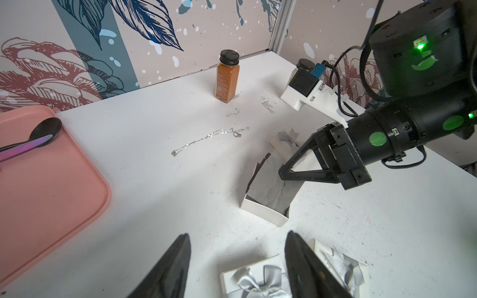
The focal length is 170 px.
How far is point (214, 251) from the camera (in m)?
0.23
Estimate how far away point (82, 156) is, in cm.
27.5
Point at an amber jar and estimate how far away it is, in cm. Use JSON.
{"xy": [227, 67], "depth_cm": 36.9}
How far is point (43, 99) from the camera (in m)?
0.32
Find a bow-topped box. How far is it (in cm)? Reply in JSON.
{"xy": [259, 279], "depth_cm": 19.0}
